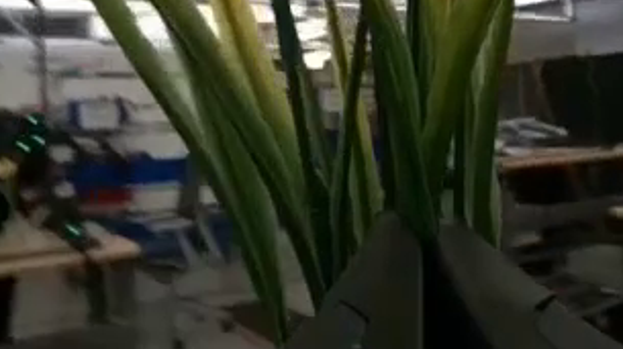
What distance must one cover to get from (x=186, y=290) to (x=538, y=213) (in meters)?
2.244

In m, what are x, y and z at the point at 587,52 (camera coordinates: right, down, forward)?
(2.026, -0.897, 4.637)

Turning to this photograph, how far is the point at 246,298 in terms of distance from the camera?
460.2 cm

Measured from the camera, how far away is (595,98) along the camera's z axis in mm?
4563

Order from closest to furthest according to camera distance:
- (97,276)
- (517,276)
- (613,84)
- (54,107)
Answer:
(517,276)
(97,276)
(54,107)
(613,84)

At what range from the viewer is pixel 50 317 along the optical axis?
2.675 meters

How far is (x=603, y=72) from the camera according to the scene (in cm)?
456.3

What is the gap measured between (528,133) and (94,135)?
2743 mm

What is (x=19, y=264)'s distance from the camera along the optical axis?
226.9 centimetres

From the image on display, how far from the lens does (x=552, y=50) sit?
15.690 ft

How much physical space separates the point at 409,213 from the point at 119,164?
3.818 meters

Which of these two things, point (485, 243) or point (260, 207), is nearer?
point (485, 243)

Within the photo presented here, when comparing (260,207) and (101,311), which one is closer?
(260,207)

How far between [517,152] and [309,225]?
399.9cm

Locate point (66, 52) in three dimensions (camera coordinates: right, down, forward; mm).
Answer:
(-1340, -681, 3750)

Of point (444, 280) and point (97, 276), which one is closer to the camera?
point (444, 280)

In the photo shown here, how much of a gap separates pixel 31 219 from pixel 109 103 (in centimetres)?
108.6

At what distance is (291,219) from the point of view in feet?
0.416

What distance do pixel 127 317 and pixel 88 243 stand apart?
1.031 feet

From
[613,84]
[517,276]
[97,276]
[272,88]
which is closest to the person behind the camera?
[517,276]

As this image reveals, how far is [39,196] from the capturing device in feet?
9.930

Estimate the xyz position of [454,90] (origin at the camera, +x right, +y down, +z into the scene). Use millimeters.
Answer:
(25, -15, 113)

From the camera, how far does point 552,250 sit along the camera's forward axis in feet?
12.862
